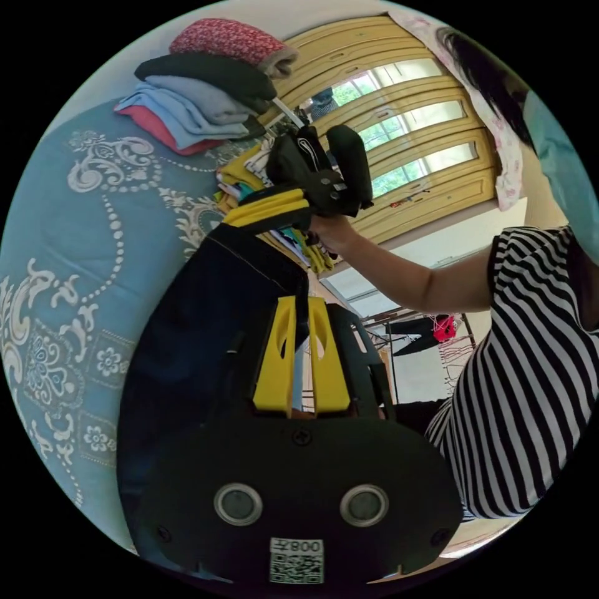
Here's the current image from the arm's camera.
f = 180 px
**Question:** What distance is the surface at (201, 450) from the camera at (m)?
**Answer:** Around 0.040 meters.

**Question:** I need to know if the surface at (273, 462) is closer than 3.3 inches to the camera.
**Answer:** yes

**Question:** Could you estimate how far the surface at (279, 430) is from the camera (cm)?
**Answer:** It's roughly 4.9 centimeters from the lens.

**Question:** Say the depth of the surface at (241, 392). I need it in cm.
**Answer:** Depth: 6.5 centimeters.

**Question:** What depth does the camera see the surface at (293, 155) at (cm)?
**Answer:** It's roughly 41.5 centimeters from the lens.

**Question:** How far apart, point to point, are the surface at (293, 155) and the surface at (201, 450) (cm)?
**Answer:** About 62.4 centimeters.

